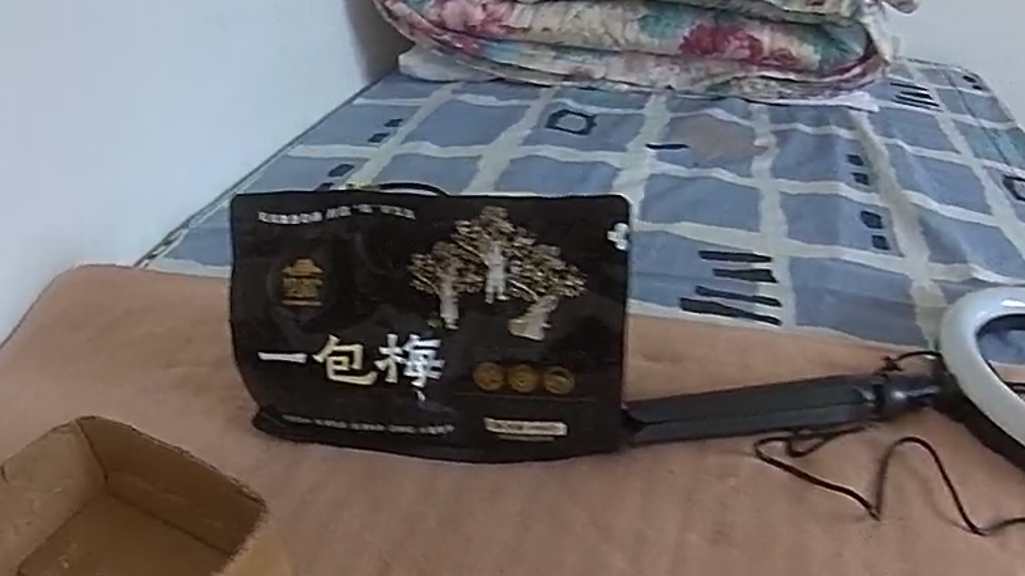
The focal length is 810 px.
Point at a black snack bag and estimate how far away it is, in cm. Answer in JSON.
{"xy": [428, 325], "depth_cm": 46.5}
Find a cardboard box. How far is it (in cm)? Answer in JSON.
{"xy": [101, 508], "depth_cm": 45.6}
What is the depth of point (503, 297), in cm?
44.9
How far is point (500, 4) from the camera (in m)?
1.017
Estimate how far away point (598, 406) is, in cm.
45.6
